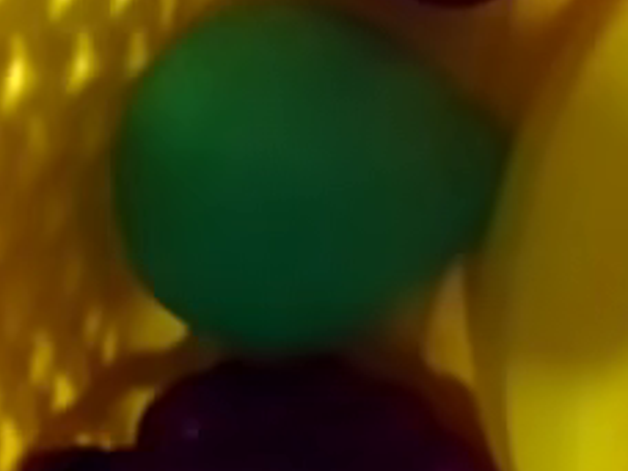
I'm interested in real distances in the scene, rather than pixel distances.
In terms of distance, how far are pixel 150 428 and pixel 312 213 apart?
66mm

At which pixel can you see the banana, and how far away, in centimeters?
(626, 276), 20.4 centimeters

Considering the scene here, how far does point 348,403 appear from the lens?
213 mm

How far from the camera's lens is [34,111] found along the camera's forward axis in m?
0.16

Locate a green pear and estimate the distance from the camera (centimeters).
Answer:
[293,177], 17.2 centimeters

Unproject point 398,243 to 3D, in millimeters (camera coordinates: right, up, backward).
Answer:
(14, -1, -179)

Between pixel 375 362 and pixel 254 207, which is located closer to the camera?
pixel 254 207

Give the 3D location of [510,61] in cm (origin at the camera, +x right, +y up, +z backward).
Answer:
(4.0, 3.6, -21.6)

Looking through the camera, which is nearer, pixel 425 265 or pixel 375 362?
pixel 425 265

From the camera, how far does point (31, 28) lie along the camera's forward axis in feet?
0.51

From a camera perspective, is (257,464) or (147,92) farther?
(257,464)

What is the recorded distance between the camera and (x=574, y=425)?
205 mm

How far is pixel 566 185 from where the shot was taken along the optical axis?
0.20 metres

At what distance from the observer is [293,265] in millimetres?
177

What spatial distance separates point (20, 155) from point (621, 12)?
117mm

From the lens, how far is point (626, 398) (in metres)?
0.21

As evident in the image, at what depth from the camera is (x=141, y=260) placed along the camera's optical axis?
7.31 inches

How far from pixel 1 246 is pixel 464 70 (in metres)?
0.10

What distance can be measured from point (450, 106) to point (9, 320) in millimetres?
83
